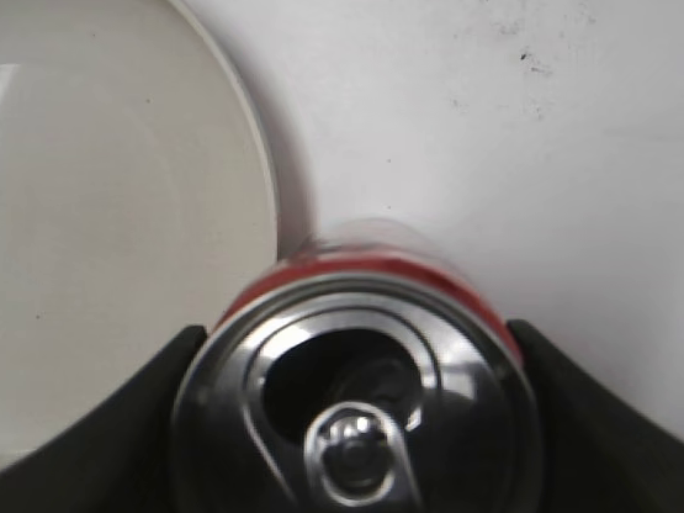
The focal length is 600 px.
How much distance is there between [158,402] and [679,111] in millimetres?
194

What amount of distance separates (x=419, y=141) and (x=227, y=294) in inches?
3.57

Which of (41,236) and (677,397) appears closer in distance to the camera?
(677,397)

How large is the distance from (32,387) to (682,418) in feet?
0.81

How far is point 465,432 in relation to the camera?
0.09 meters

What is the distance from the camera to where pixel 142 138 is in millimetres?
227

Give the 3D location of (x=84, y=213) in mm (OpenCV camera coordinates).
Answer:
(-98, -16, 234)

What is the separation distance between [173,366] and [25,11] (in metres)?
0.19

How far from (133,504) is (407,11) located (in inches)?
7.21

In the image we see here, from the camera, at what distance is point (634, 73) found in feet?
0.67

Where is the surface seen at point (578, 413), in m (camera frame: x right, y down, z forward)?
(0.033, 0.022, 0.085)

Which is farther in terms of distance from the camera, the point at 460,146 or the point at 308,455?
the point at 460,146

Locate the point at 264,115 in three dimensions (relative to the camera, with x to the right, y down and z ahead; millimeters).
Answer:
(-28, -52, 222)

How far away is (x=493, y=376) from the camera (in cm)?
8.7

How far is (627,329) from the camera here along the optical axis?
0.21 metres

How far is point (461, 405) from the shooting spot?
3.42 inches

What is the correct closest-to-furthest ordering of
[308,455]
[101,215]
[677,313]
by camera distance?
1. [308,455]
2. [677,313]
3. [101,215]

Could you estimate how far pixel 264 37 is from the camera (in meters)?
0.22

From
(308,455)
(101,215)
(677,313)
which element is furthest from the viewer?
(101,215)

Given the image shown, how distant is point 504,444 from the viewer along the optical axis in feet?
0.28

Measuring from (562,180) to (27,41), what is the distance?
0.20 m

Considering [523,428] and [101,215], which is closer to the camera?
[523,428]

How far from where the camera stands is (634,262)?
211mm
